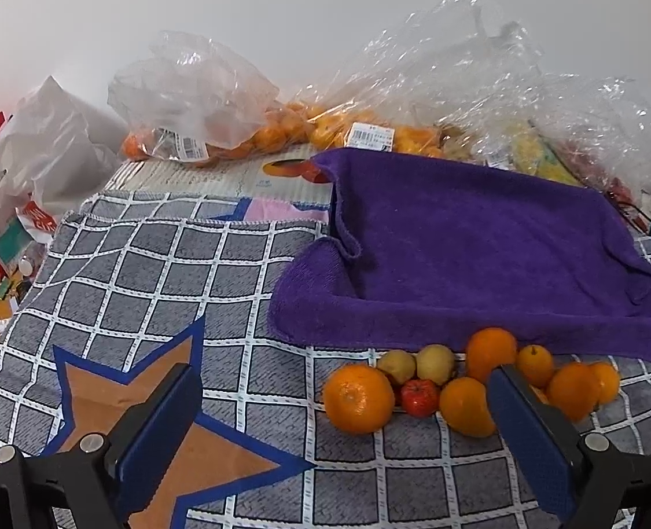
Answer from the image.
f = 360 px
Question: is pixel (165, 73) closer than 20 centimeters to the camera
Answer: no

Question: Kindly provide the distance between pixel (534, 366) and pixel (562, 91). Roughly is fine. Reply in plain English.
Answer: The distance is about 34 centimeters.

Question: How far away does pixel (94, 406) sit from the point where this was shot? Roughly is fine. Reply in plain English.
Answer: About 19 centimeters from the camera.

Question: farther from camera: pixel (637, 243) than pixel (643, 363)?
Answer: yes

